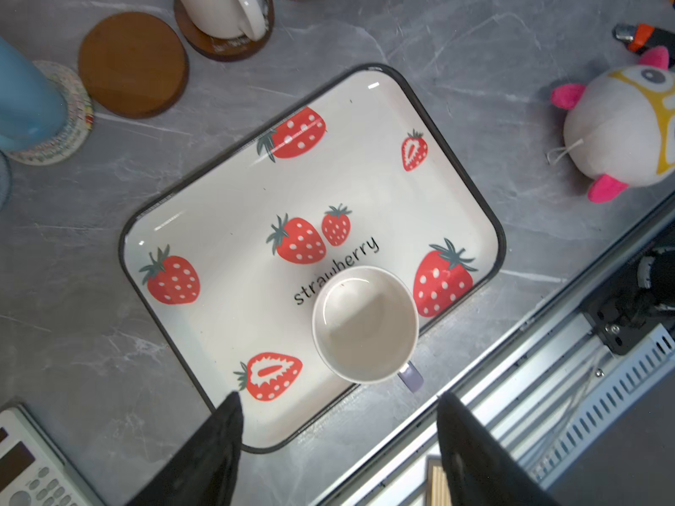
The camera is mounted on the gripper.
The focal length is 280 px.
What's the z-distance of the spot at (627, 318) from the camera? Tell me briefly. From the viewpoint of this photo, the spot at (627, 318) is 0.318 m away.
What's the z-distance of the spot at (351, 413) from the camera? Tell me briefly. From the viewpoint of this photo, the spot at (351, 413) is 0.309 m away.
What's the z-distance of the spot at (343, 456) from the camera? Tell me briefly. From the viewpoint of this photo, the spot at (343, 456) is 0.306 m away.
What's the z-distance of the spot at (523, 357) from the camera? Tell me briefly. From the viewpoint of this photo, the spot at (523, 357) is 0.328 m away.
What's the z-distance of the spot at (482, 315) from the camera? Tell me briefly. From the viewpoint of this photo, the spot at (482, 315) is 0.325 m away.
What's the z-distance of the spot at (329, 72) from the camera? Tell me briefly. From the viewpoint of this photo, the spot at (329, 72) is 0.331 m away.
